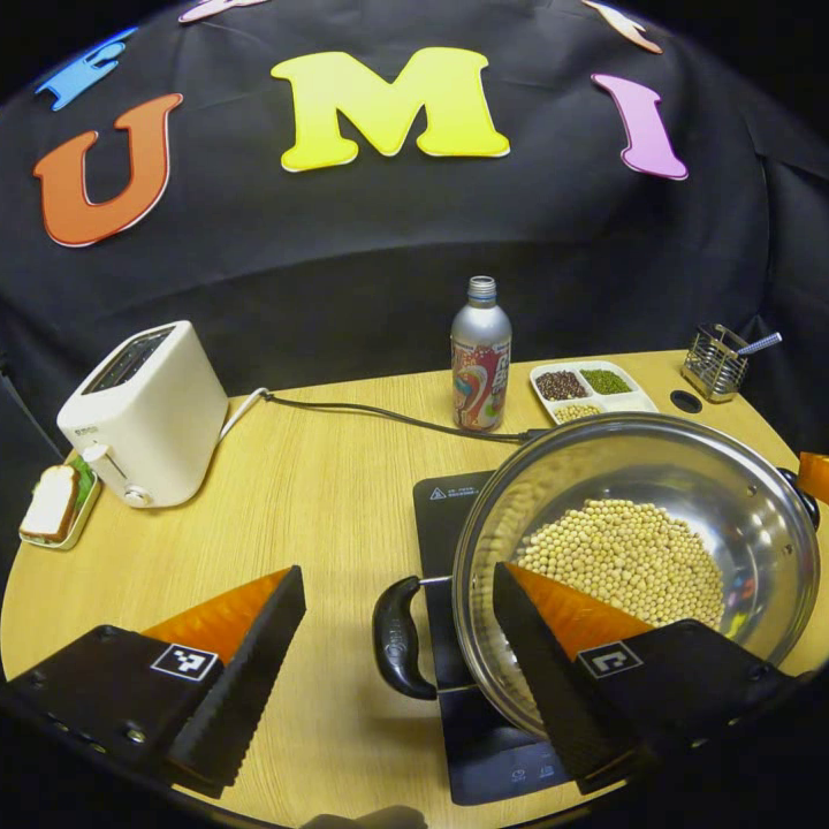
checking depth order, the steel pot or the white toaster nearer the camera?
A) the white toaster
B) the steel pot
B)
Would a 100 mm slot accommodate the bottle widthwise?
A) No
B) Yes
B)
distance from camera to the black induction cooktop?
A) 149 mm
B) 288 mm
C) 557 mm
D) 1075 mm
B)
